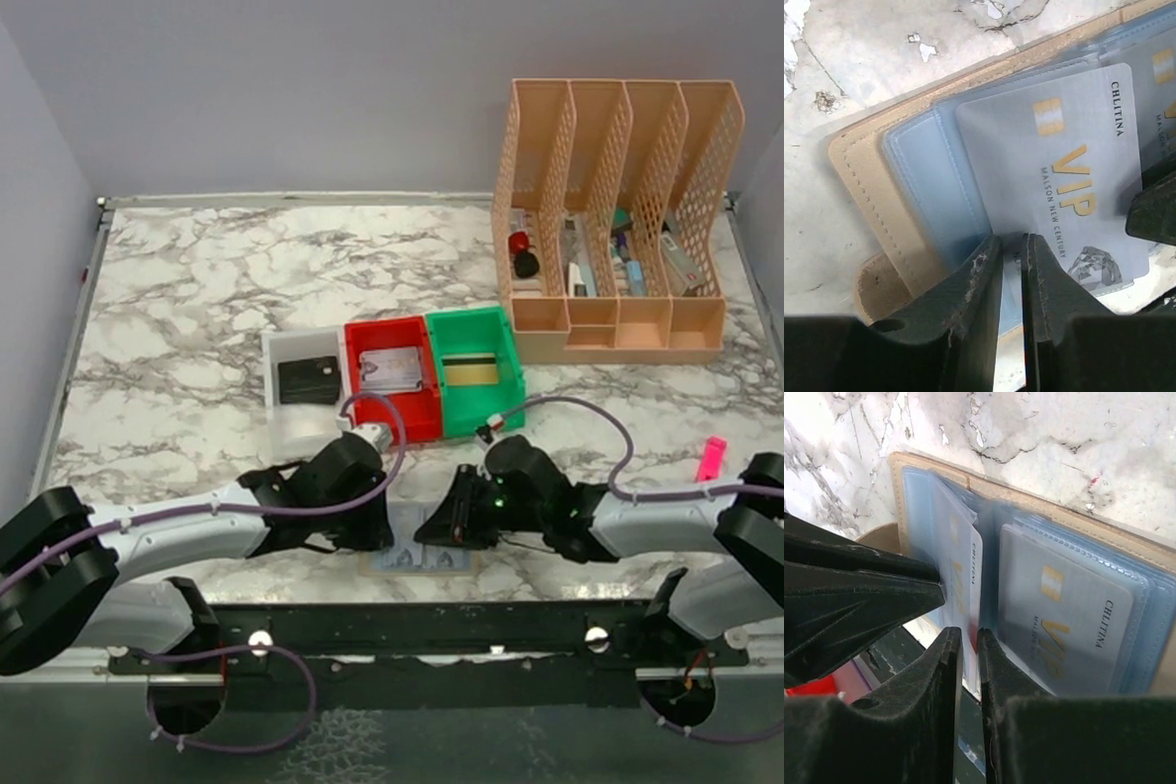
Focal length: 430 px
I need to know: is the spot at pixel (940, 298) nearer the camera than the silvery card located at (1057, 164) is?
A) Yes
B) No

A

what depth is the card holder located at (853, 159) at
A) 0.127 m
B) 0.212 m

A

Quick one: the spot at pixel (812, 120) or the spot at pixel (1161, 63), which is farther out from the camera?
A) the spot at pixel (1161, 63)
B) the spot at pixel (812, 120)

A

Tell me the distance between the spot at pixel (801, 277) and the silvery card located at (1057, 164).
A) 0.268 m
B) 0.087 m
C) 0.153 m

B

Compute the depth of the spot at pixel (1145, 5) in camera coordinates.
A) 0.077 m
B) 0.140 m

B

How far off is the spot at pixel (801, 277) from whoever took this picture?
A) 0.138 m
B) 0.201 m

A

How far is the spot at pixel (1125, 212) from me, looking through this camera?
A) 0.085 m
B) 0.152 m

B

